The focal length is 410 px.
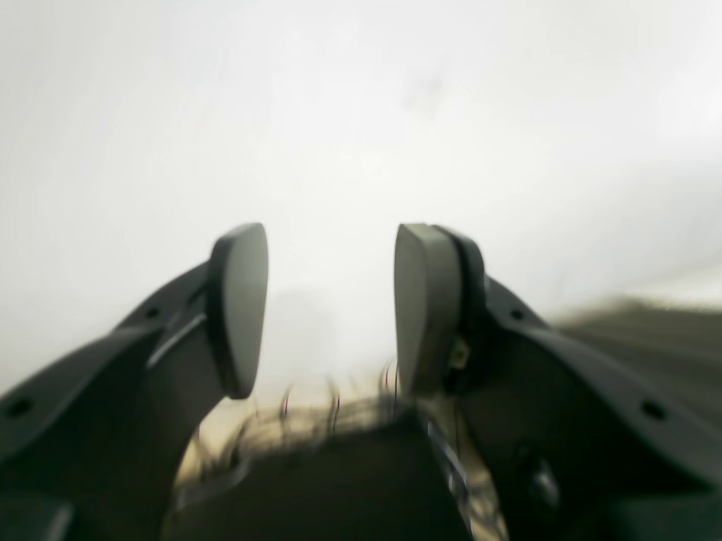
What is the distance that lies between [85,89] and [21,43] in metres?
0.035

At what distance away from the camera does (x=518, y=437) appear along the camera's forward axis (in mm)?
78

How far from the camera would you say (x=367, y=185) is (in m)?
0.151

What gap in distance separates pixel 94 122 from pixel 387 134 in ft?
0.378

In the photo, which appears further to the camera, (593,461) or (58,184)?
(58,184)

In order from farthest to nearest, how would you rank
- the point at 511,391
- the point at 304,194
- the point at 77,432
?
1. the point at 304,194
2. the point at 511,391
3. the point at 77,432

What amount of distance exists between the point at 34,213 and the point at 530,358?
18.3 centimetres

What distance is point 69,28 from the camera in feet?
0.519

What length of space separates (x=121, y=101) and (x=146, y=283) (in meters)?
0.073

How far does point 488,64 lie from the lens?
16.2 cm

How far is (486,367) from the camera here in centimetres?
8.7

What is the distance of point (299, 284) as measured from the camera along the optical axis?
0.499ft

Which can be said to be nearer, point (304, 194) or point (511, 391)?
point (511, 391)

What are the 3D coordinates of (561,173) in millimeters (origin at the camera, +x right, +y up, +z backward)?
(81, 39, -171)

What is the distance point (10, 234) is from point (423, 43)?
17.7cm

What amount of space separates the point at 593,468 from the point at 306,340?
12.9 centimetres

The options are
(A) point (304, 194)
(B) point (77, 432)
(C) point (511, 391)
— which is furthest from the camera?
(A) point (304, 194)

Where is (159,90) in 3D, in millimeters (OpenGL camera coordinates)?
(-78, 70, -155)

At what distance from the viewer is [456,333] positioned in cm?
8.8

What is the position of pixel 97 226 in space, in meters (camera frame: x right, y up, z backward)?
(-0.103, 0.017, -0.154)

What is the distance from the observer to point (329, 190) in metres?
0.152

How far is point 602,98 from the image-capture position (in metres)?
0.158

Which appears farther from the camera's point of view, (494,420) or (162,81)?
(162,81)
